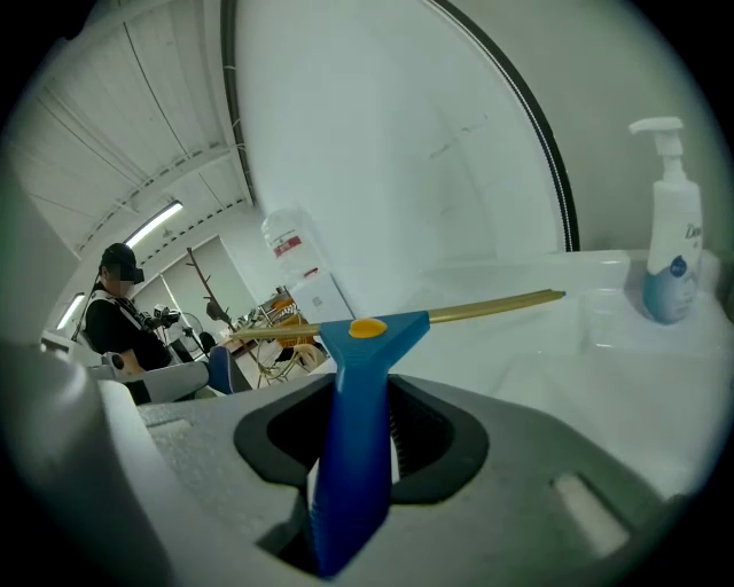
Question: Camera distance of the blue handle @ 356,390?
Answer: 8.2 centimeters

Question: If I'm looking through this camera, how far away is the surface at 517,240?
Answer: 20.1 centimeters

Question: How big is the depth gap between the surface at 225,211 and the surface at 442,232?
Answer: 250.8 centimeters

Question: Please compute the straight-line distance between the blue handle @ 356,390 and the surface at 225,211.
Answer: 435.9 centimeters

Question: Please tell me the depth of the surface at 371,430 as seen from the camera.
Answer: 6.8 centimeters

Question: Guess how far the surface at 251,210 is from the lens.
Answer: 303.9 centimeters

